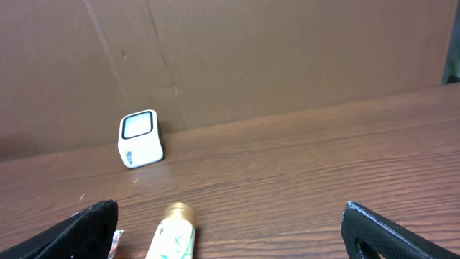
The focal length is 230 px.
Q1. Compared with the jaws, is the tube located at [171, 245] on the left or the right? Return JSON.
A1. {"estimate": "left"}

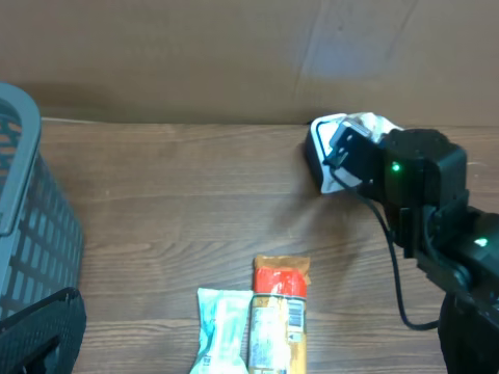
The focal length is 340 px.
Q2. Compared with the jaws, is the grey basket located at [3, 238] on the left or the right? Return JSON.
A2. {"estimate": "left"}

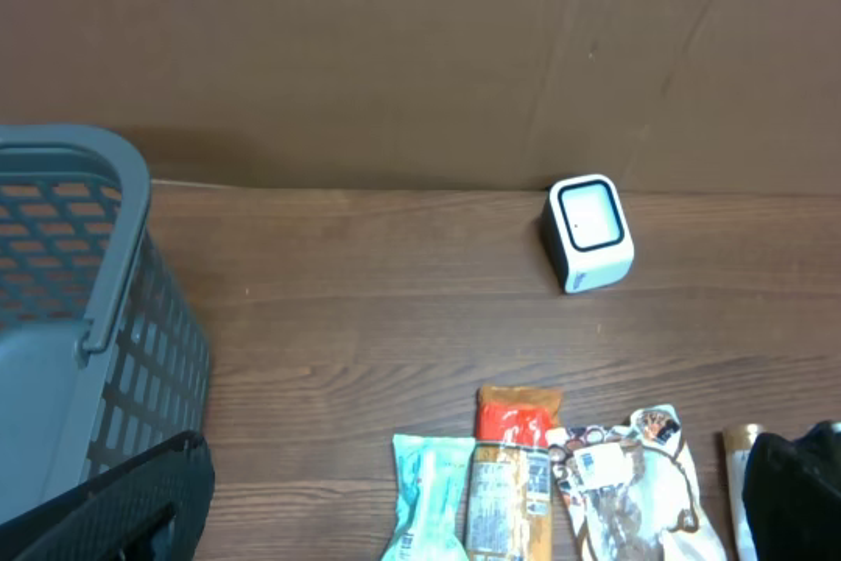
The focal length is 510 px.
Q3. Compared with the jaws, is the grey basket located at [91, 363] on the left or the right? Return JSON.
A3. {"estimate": "left"}

